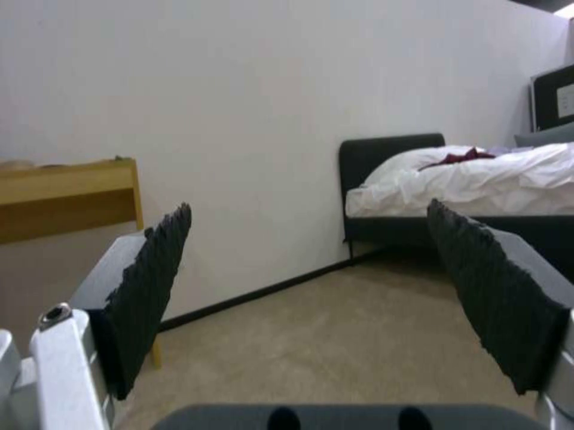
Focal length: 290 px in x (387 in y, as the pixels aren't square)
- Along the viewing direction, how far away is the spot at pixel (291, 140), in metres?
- 2.28 metres
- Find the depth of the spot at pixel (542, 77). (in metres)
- 3.87 metres
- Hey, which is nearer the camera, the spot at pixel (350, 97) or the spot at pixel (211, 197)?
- The spot at pixel (211, 197)
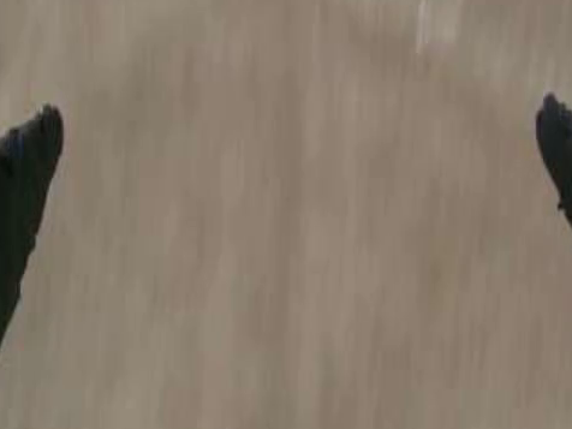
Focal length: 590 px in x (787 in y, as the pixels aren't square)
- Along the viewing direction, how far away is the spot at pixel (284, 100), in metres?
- 0.51 metres
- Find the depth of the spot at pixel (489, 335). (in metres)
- 0.44 metres
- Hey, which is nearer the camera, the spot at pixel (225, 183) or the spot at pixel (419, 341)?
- The spot at pixel (419, 341)
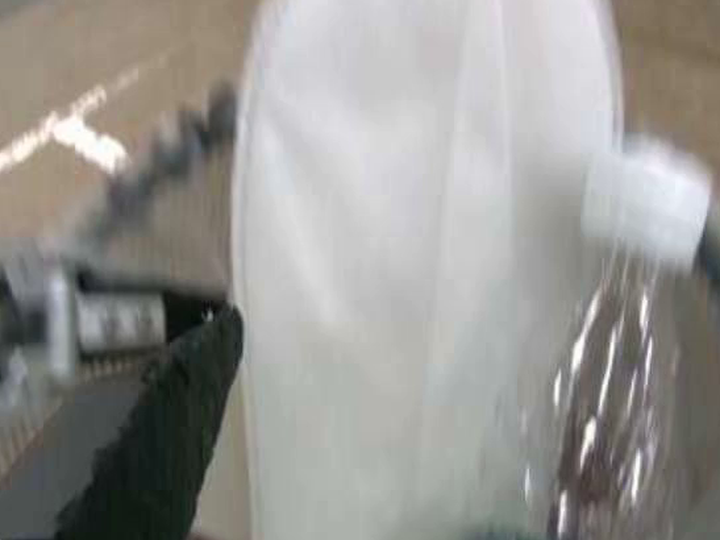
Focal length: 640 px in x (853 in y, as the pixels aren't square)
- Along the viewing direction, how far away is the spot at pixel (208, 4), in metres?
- 1.42 metres
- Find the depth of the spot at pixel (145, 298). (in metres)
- 0.23 metres
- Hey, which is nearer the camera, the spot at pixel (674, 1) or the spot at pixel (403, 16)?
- The spot at pixel (403, 16)
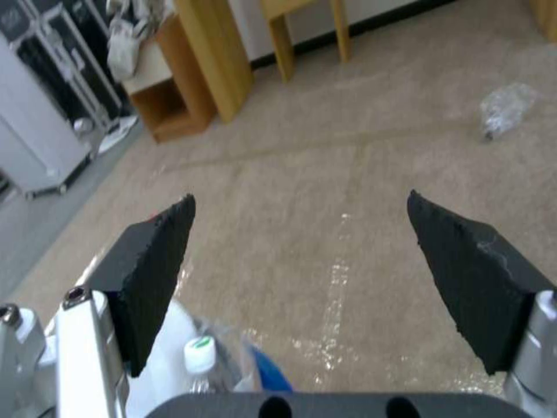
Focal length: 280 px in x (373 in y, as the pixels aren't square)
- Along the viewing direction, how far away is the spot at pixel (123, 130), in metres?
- 2.27 metres
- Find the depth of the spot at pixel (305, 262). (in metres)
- 0.80 metres
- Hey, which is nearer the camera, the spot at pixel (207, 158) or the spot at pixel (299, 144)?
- The spot at pixel (299, 144)
